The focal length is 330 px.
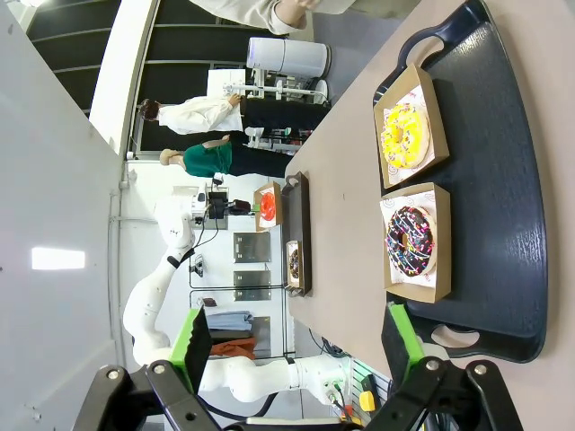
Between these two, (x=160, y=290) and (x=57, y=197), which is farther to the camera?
(x=57, y=197)

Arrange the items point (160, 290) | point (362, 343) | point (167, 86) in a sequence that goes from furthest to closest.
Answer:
point (167, 86), point (160, 290), point (362, 343)

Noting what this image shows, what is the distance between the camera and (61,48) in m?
3.768

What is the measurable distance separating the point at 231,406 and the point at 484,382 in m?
4.601

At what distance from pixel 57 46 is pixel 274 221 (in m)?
5.486

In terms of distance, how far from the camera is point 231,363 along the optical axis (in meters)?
0.962

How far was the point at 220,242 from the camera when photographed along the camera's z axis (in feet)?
14.212

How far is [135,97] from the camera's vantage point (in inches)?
169.10

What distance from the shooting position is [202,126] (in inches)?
89.54

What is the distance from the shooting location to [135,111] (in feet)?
14.380

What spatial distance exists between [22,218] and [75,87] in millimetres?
3133

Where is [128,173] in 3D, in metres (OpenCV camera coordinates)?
(-2.314, -0.697, 4.207)

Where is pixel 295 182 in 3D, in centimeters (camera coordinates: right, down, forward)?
(1.1, -13.4, 108.4)

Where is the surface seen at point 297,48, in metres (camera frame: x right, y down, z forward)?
(0.057, -1.695, 2.857)

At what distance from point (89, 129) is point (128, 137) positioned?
122.0 cm

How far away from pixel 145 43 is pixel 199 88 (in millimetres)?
1250

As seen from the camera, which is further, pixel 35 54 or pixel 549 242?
pixel 35 54

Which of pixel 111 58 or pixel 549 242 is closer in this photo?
pixel 549 242

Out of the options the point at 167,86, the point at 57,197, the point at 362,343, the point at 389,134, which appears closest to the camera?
the point at 389,134

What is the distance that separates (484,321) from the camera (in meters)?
0.306

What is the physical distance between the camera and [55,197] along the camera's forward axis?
2.373 metres

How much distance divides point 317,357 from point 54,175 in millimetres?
2701

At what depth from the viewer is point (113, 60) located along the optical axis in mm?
4035
